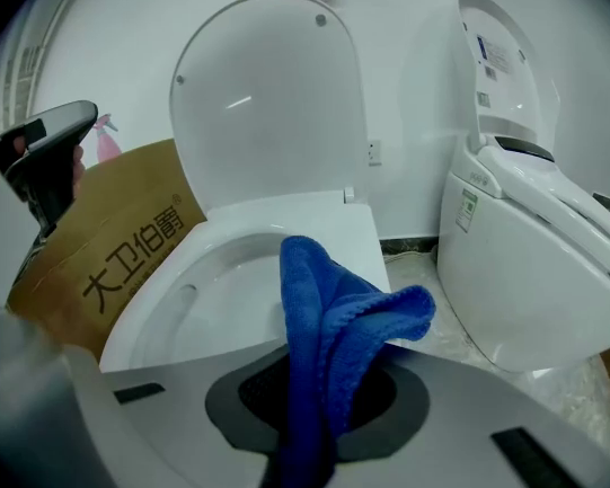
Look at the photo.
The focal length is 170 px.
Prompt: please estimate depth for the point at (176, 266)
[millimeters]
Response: 254 millimeters.

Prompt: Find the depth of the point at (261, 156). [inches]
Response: 11.0 inches.

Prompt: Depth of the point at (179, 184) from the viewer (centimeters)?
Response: 48.3 centimeters.

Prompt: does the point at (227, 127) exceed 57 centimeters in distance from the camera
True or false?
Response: False.

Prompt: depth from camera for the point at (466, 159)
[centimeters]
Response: 30.2 centimeters.

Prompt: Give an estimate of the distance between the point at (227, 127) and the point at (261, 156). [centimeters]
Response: 8.8 centimeters.

